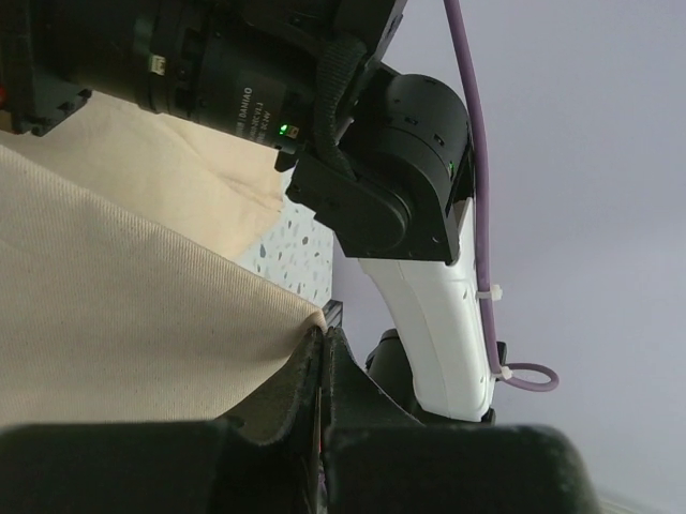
[INFO] the spot at (x=103, y=185) camera distance (cm): 26.5
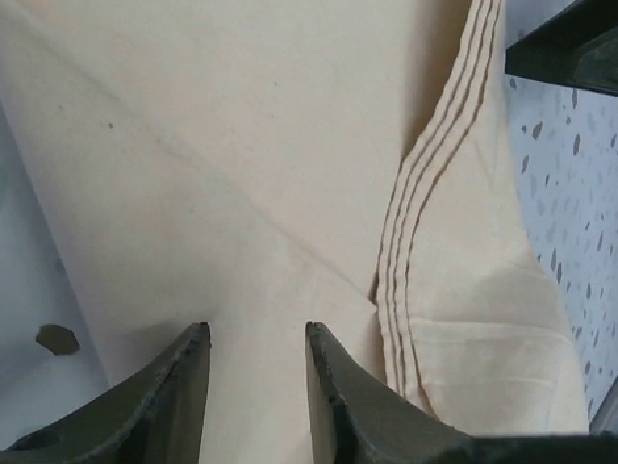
[INFO] the spot at (x=359, y=380) camera distance (cm): 9.9
